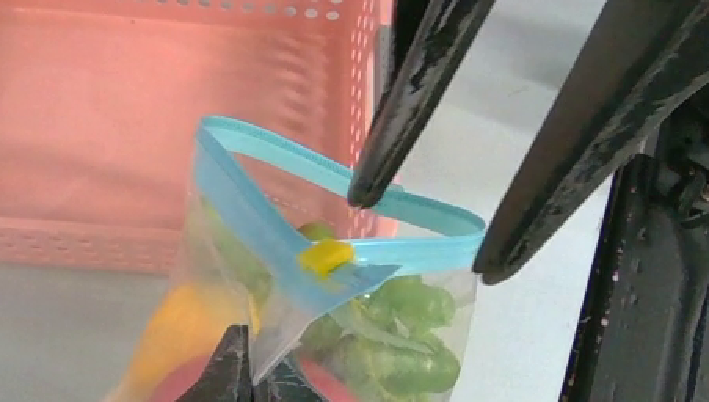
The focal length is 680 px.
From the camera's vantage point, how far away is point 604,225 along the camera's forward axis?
0.48m

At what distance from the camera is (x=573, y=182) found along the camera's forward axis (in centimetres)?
12.1

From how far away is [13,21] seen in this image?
454 millimetres

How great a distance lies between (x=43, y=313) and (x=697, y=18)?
367 millimetres

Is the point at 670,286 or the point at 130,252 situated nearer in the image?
the point at 130,252

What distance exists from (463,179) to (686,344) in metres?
0.17

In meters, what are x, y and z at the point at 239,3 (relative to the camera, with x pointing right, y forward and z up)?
(-0.081, 0.467, 0.134)

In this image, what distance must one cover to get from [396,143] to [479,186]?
0.35 meters

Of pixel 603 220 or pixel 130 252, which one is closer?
pixel 130 252

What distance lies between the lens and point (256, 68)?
47.4 centimetres

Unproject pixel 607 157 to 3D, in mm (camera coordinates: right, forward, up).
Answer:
(41, 119, 7)

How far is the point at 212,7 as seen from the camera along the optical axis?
46.8cm

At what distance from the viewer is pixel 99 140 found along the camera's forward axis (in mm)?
428

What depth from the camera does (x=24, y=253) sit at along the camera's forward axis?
0.37m

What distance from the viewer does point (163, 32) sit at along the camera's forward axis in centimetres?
47.3

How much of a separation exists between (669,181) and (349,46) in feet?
0.76

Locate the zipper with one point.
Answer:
(259, 219)
